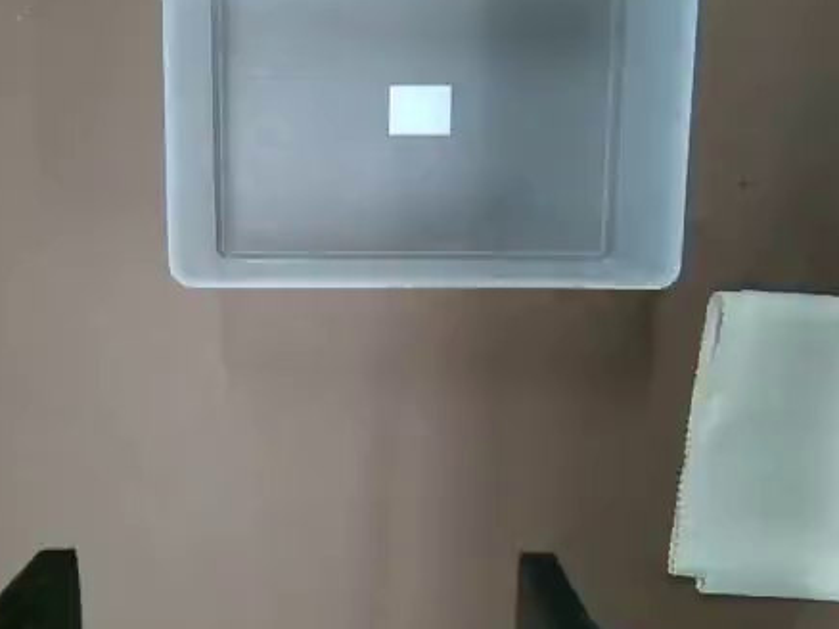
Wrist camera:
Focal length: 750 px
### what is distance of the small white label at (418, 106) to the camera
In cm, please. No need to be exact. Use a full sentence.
Relative to the camera, the small white label at (418, 106) sits at a depth of 55 cm.

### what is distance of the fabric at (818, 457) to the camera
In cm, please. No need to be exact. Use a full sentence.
Relative to the camera, the fabric at (818, 457) sits at a depth of 57 cm.

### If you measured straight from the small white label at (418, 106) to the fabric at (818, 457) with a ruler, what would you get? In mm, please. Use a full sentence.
From the small white label at (418, 106) to the fabric at (818, 457) it is 409 mm.

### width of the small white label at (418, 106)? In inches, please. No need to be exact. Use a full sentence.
The small white label at (418, 106) measures 2 in across.

